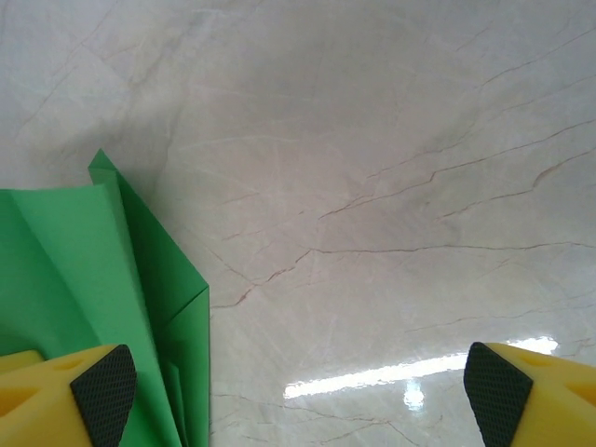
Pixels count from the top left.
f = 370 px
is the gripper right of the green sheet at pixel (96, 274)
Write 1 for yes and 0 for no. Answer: 1
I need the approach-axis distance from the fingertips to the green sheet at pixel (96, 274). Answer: 3.1 in
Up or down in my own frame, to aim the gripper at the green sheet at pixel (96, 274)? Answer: down
